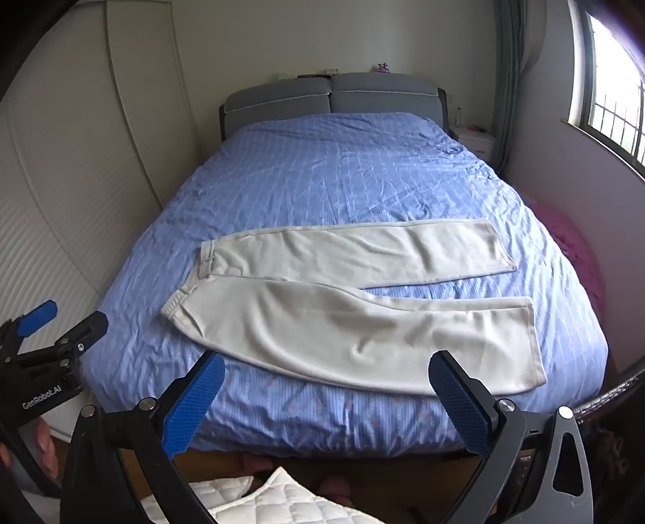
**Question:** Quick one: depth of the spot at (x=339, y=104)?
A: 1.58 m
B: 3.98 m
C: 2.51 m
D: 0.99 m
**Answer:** A

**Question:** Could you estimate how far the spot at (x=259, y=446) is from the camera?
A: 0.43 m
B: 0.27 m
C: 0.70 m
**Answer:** A

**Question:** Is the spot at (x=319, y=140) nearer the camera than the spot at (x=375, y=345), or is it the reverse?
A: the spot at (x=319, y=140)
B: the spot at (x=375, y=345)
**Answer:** B

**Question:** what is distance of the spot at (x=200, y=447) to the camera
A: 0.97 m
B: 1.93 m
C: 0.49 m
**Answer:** C

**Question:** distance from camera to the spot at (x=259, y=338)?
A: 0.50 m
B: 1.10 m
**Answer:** A

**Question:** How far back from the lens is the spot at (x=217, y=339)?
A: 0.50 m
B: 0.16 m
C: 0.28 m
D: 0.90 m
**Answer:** A

